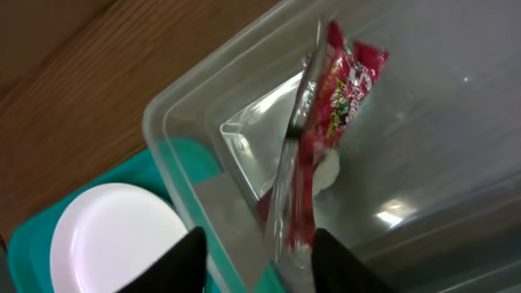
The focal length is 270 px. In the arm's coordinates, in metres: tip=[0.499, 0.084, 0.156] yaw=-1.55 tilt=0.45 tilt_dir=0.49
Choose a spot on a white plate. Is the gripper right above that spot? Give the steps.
White plate: pixel (120, 227)
Spot straight below the gripper: (294, 177)
Gap right in the picture ≈ -0.188 m
Gap up in the picture ≈ -0.062 m
Picture right, in the arm's axes = (cos(yaw), sin(yaw)) = (cos(-1.55), sin(-1.55)) = (0.021, -1.000)
Picture up, in the arm's axes = (-sin(yaw), cos(yaw)) = (1.000, 0.021)
Move = gap right · picture right + gap up · picture up = -0.188 · (0.021, -1.000) + (-0.062) · (1.000, 0.021) = (-0.066, 0.187) m
New position = tip + move = (0.499, 0.084) + (-0.066, 0.187) = (0.433, 0.271) m
Length of the move = √((-0.066)² + 0.187²) = 0.198 m
Lined up (within 0.02 m)? 0.198 ≥ 0.02, so no
